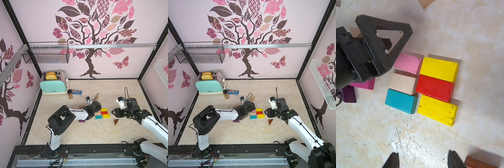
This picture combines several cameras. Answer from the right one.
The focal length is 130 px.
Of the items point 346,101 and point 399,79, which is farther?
point 346,101

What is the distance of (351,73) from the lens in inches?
7.31

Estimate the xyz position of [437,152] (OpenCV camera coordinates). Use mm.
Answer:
(29, 105, 218)

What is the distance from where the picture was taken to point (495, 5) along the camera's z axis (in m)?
0.212

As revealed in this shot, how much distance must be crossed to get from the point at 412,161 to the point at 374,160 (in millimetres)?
88

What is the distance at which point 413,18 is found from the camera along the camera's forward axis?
280 mm

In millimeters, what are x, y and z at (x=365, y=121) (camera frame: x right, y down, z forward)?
(-120, 76, 296)

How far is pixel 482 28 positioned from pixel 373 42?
17.2 centimetres

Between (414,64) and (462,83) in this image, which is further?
(414,64)

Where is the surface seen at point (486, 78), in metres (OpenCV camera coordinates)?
(0.103, -0.008, 0.203)

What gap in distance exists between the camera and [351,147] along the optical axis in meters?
0.303

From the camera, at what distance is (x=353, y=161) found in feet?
0.966

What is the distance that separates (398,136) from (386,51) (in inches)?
6.03

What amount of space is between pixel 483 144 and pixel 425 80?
0.418ft

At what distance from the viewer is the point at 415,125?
0.797 ft

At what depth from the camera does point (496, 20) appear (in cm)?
20.8

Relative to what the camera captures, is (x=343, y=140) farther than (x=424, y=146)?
Yes

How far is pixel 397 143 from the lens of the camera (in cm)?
25.3

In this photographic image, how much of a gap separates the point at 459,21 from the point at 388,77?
16.2 centimetres

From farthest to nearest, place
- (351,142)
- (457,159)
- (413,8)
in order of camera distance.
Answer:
(351,142) → (413,8) → (457,159)

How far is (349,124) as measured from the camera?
318 millimetres

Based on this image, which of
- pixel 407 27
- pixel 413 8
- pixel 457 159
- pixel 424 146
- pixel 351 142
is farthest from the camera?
pixel 351 142

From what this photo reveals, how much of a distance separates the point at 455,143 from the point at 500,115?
7.7 cm
